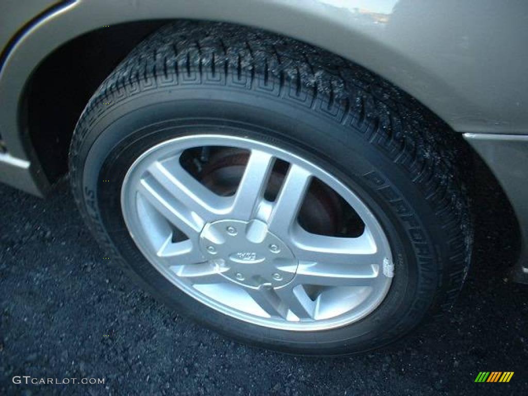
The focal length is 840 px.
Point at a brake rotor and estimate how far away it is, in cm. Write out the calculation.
Location: (311, 209)
Edges: (206, 162), (342, 217)
Size in the image = sqrt((342 - 206)^2 + (217 - 162)^2) = 147 px
Real size ≈ 23.4 cm
Depth = focal length * real size / size in the image = 840 * 23.4 / 147 = 133.7 cm
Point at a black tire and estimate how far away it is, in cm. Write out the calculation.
Location: (304, 127)
Edges: (101, 85), (468, 241)
Size in the image = sqrt((468 - 101)^2 + (241 - 85)^2) = 399 px
Real size ≈ 56.3 cm
Depth = focal length * real size / size in the image = 840 * 56.3 / 399 = 118.5 cm
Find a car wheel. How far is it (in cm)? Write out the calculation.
Location: (272, 190)
Edges: (85, 111), (465, 272)
Size in the image = sqrt((465 - 85)^2 + (272 - 111)^2) = 413 px
Real size ≈ 61.3 cm
Depth = focal length * real size / size in the image = 840 * 61.3 / 413 = 124.7 cm
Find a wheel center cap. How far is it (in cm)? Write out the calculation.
Location: (248, 253)
Edges: (202, 232), (294, 273)
Size in the image = sqrt((294 - 202)^2 + (273 - 232)^2) = 101 px
Real size ≈ 15.9 cm
Depth = focal length * real size / size in the image = 840 * 15.9 / 101 = 132.2 cm
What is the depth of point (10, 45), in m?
1.224
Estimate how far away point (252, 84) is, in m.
1.147
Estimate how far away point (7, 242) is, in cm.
164.5
